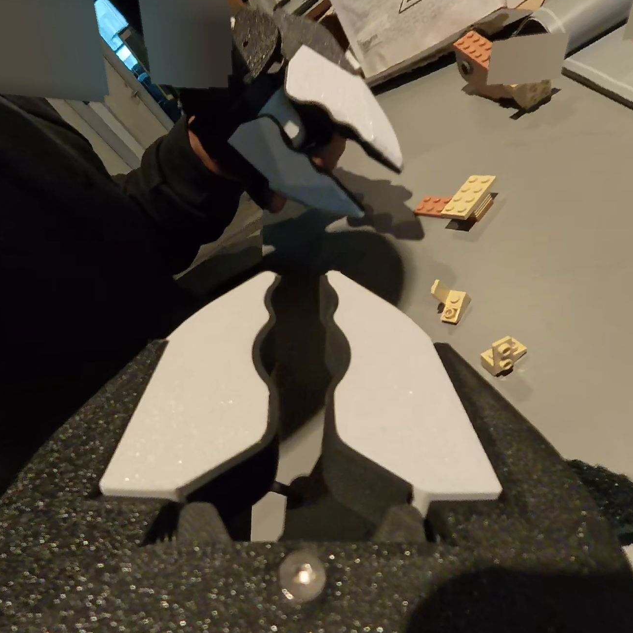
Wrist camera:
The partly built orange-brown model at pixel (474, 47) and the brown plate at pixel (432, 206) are 14.4 centimeters apart.
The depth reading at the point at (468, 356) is 17.8 centimeters.
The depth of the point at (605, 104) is 23.1 centimeters.
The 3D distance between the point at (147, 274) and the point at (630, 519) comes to 29.1 centimeters.
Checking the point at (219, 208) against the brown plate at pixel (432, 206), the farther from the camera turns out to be the point at (219, 208).
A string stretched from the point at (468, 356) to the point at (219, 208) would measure 24.7 centimeters.
